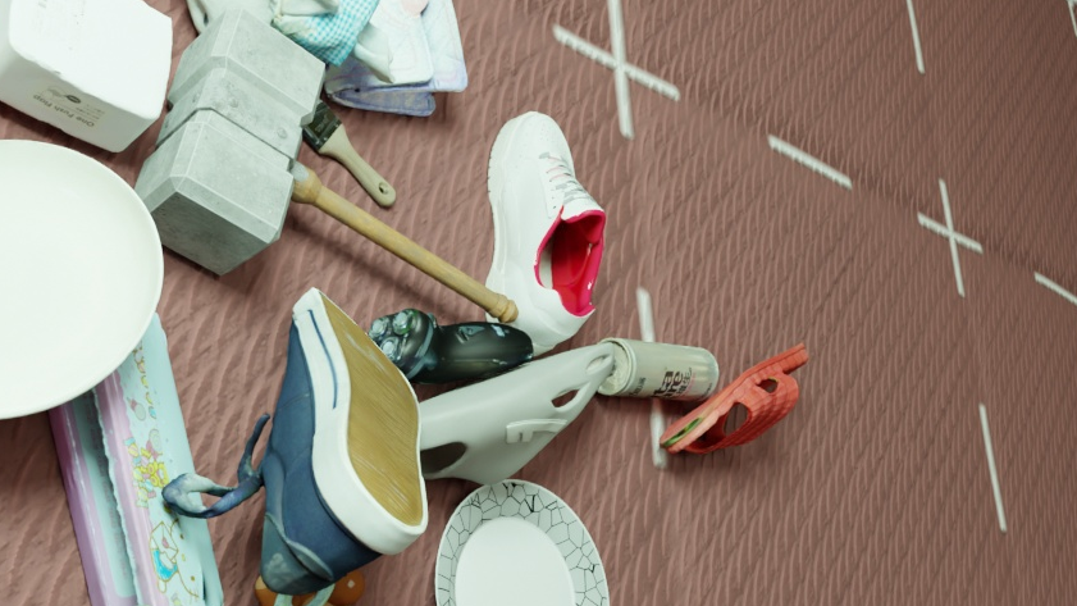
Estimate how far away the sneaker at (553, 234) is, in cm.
103.4
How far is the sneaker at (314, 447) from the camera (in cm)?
77.4
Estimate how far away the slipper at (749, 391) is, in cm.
116.5
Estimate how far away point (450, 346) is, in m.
0.906
